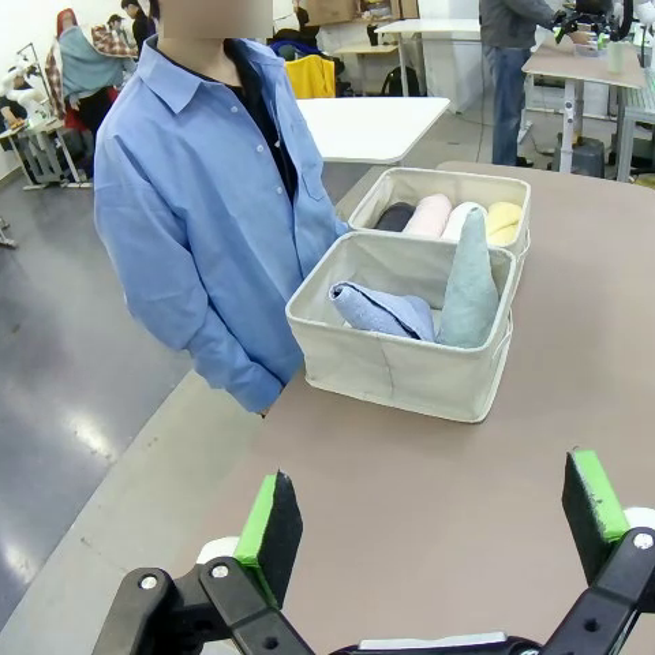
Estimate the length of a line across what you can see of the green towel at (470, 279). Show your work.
Actual size ~ 6.1 cm
Edges: (451, 276), (494, 284)
Size in the image = sqrt((494 - 451)**2 + (284 - 276)**2) = 44 px
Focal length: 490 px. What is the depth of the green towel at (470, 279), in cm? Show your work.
Depth = focal length * actual size / size in the image = 490 * 6.1 / 44 = 67.9 cm
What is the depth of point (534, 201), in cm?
106.0
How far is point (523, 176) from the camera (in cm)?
115.1
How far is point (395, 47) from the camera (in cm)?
403.9
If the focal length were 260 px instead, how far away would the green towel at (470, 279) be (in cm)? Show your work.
Depth = focal length * actual size / size in the image = 260 * 6.1 / 44 = 36.0 cm
